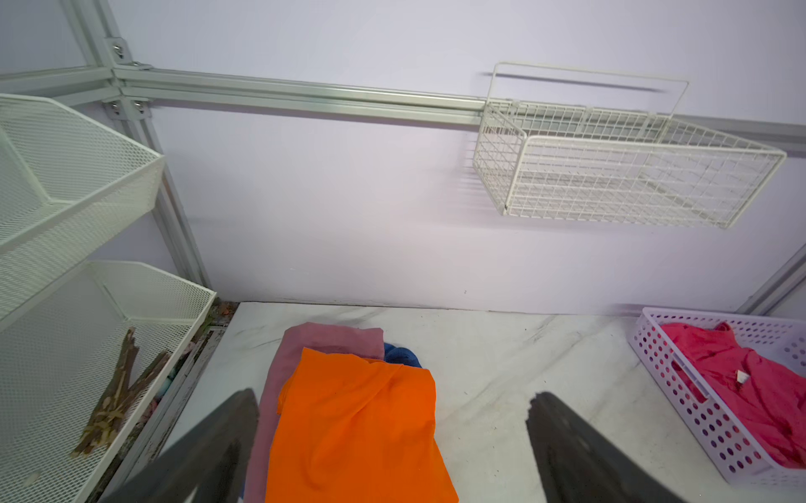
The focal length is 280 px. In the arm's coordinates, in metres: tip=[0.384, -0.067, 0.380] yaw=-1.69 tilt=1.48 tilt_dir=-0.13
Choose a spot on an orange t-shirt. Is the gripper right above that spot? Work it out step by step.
Orange t-shirt: at (354, 447)
Going straight down, the gripper lands: below the image
Error right in the image: about -0.027 m
Error up in the image: about 0.108 m
Image right, in the arm's axes = (cos(yaw), sin(yaw)) = (cos(-1.69), sin(-1.69)) = (-0.119, -0.993)
Image up, in the arm's axes = (-sin(yaw), cos(yaw)) = (0.993, -0.119)
Move = error right * image right + error up * image up = -0.027 * (-0.119, -0.993) + 0.108 * (0.993, -0.119) = (0.110, 0.014) m
Goal = tip + move = (0.384, -0.067) + (0.110, 0.014) = (0.494, -0.053) m
Distance to move = sqrt(0.110^2 + 0.014^2) = 0.111 m
Lined up (within 0.02 m)? 0.111 >= 0.02, so no
